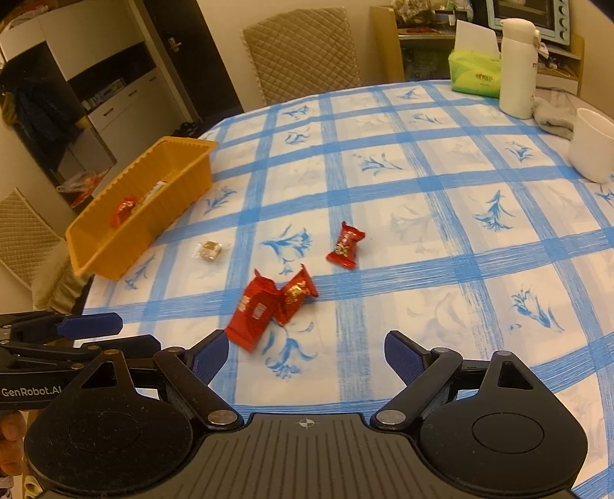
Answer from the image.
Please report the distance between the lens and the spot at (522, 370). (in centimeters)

Estimated at 6.7 centimeters.

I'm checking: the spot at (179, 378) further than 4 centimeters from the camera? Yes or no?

Yes.

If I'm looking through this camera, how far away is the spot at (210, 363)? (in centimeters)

Looks like 10.4 centimeters.

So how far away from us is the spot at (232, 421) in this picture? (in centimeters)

Around 5.6 centimeters.

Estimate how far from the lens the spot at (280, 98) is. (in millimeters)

I'd say 1073 millimeters.

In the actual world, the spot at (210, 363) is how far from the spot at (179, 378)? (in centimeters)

Straight line: 3.3 centimeters.

